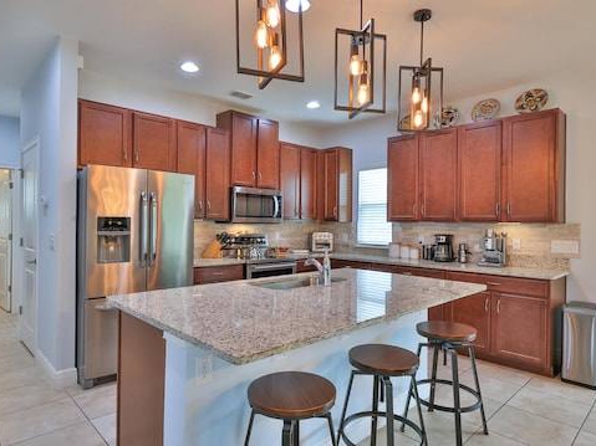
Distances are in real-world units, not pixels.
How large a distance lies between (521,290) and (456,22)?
2.33 meters

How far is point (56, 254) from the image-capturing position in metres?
3.17

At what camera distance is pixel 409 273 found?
13.7 feet

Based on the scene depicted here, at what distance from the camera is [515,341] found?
350cm

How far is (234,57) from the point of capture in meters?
3.45

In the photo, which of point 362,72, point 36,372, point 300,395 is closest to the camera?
point 300,395

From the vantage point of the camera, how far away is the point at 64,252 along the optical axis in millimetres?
3150

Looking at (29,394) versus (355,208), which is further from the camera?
(355,208)

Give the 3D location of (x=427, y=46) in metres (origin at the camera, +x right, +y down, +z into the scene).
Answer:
(1.06, -1.45, 3.16)

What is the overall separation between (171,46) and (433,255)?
3488mm

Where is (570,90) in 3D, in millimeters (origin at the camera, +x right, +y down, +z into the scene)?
(2585, -1262, 3639)

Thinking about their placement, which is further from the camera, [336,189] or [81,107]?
[336,189]

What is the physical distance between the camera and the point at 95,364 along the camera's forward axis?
10.3 ft

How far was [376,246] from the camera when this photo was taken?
5.30 metres

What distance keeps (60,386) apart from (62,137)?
200 cm

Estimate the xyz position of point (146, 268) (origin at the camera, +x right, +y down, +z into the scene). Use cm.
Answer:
(-132, 40, 338)

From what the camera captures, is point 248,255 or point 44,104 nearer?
point 44,104

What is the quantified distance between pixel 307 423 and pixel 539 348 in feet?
7.96

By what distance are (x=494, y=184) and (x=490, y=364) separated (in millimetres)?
1755

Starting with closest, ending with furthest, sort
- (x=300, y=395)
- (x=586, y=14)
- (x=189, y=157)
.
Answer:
(x=300, y=395) < (x=586, y=14) < (x=189, y=157)

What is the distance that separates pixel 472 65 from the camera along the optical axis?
138 inches

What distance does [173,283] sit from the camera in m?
3.56

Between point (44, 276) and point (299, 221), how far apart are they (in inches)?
128
